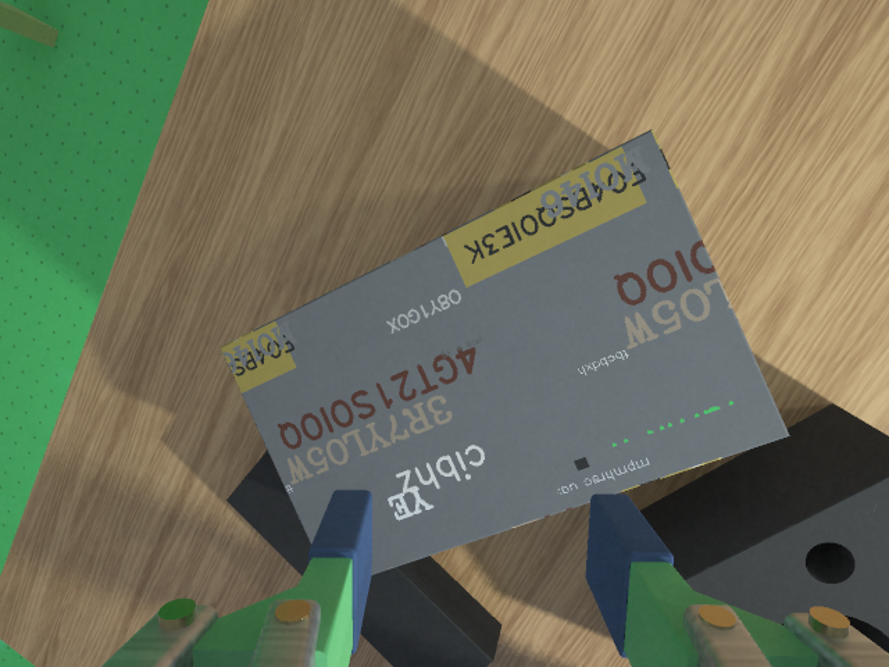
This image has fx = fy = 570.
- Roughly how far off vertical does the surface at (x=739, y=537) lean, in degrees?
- 0°.
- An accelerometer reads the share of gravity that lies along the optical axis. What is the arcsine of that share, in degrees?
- 74°.
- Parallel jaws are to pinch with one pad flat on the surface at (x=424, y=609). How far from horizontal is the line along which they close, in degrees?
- 89°.
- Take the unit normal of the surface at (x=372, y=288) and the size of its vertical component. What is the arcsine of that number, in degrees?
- 90°.
